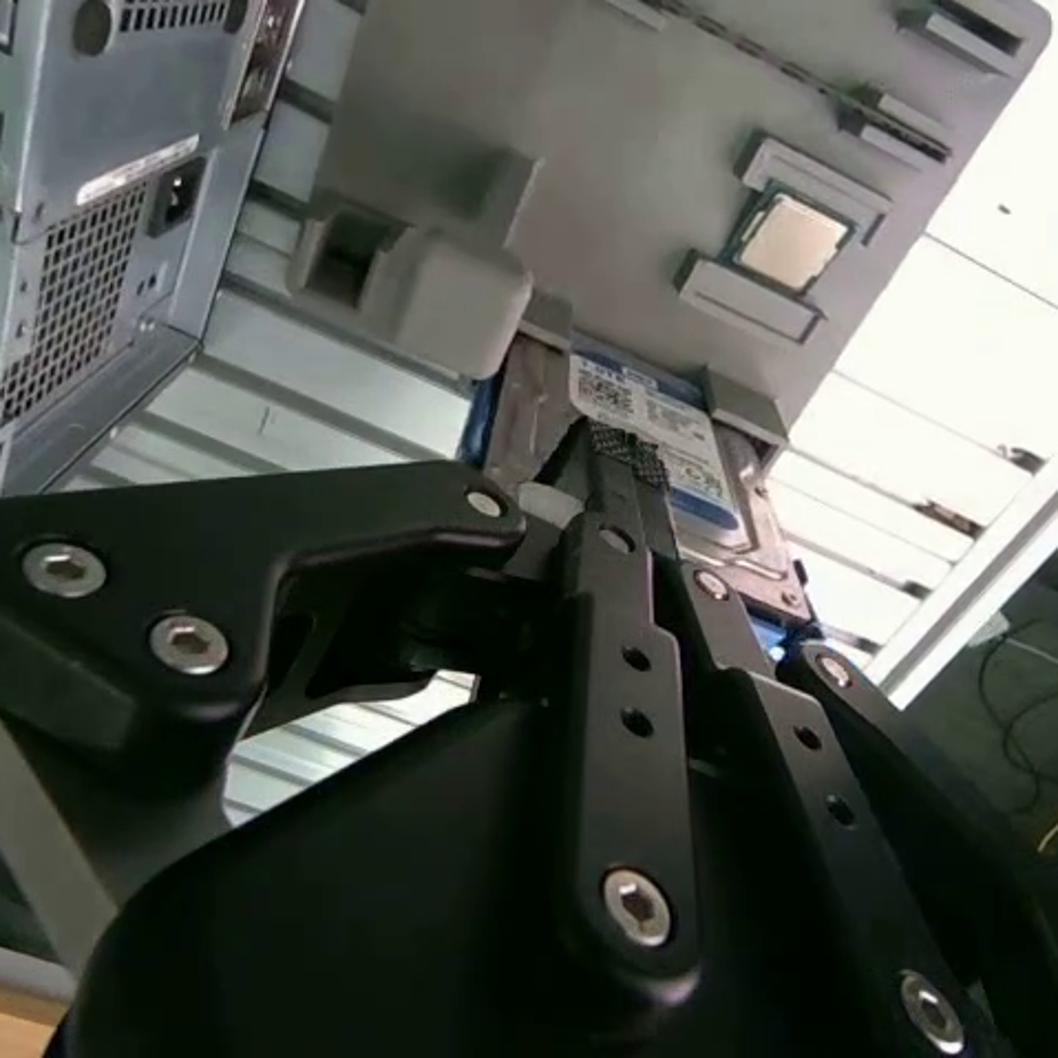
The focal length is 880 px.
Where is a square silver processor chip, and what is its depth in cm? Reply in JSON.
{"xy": [789, 241], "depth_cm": 32.7}
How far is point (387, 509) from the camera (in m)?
0.10
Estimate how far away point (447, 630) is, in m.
0.11
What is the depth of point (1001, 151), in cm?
32.4
